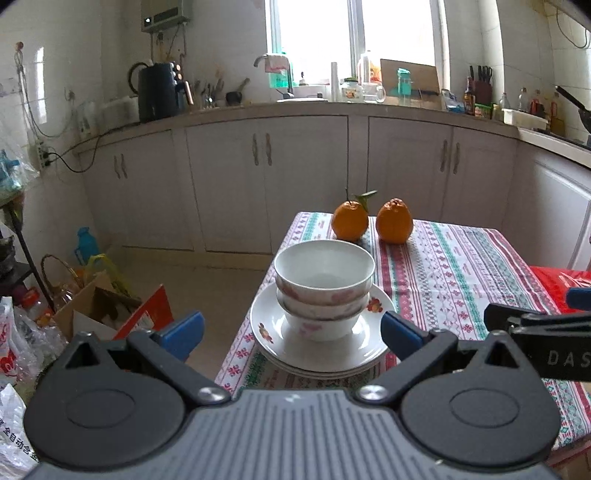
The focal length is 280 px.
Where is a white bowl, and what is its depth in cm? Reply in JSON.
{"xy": [317, 272], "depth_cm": 33.5}
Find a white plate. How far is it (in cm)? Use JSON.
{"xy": [362, 347], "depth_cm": 30.9}
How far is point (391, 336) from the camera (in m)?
0.128
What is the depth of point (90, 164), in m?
1.269
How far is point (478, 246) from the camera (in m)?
0.534
